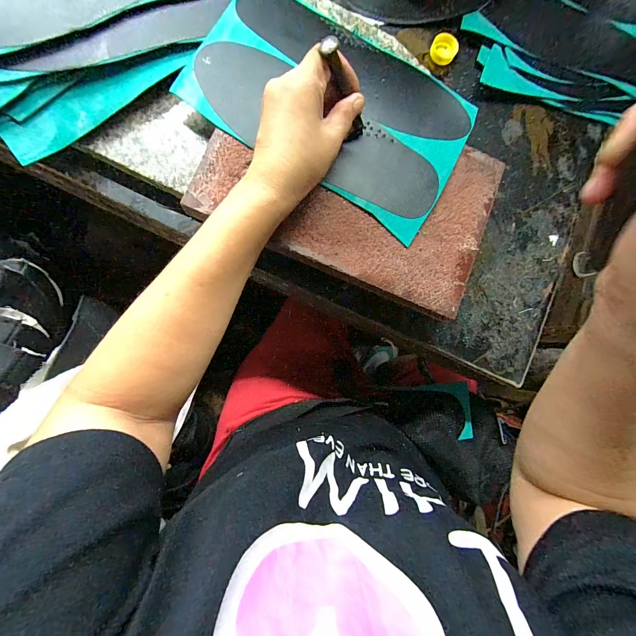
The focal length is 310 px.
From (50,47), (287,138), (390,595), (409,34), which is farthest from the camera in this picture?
(409,34)

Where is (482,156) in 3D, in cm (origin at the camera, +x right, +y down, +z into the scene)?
(17.3, -16.9, 32.1)

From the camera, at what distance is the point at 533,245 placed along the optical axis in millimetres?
361

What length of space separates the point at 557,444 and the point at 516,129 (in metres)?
0.366

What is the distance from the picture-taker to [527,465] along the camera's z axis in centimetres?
28.2

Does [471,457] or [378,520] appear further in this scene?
[471,457]

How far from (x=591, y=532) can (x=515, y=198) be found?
337mm

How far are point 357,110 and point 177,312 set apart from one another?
225mm

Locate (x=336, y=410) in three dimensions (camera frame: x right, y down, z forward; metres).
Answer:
(0.024, 0.122, 0.401)

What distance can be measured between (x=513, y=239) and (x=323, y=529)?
362 millimetres

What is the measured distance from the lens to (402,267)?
297 mm

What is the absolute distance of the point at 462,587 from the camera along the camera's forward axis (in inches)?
7.07

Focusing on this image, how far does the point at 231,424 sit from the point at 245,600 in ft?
1.047

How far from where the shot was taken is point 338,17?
1.096ft

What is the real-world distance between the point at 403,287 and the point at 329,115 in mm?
161

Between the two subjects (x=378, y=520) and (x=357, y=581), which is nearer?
(x=357, y=581)

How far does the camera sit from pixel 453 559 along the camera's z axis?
19.5 centimetres

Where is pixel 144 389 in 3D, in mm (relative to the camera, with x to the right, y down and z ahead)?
(-127, 52, 224)

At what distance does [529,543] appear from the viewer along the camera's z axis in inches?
9.73

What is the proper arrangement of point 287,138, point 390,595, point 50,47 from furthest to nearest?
point 50,47
point 287,138
point 390,595

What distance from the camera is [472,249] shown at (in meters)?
0.308

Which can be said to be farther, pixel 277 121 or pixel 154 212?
pixel 154 212

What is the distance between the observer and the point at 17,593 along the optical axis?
12.1 cm
